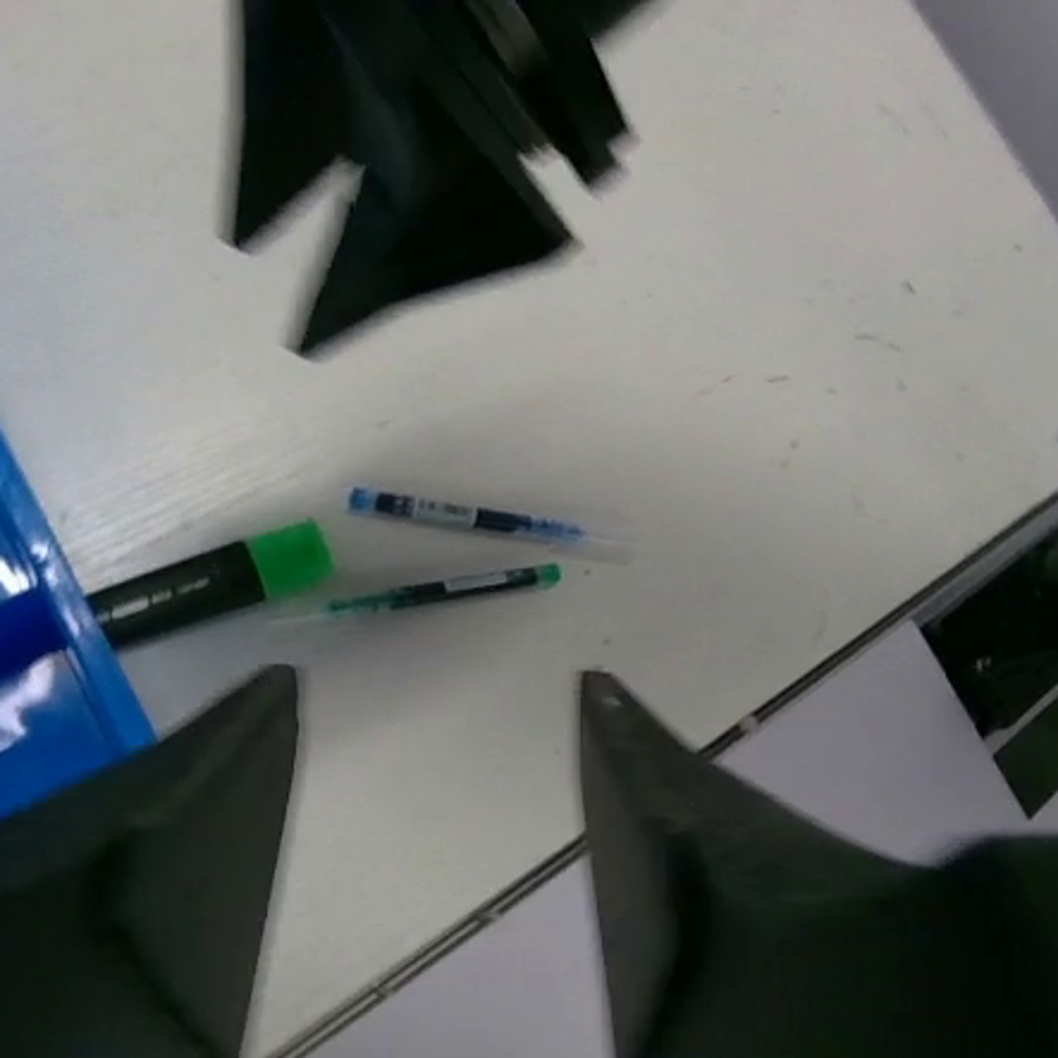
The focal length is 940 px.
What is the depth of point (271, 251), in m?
0.447
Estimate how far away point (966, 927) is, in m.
0.037
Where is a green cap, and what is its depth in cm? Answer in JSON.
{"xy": [292, 560], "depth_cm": 39.4}
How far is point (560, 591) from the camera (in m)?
0.449
